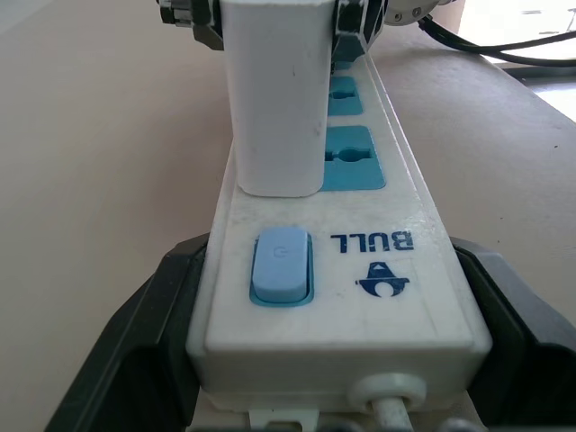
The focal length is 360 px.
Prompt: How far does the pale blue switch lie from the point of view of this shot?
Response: 7.2 cm from the camera.

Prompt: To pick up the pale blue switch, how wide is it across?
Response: Approximately 1.1 cm.

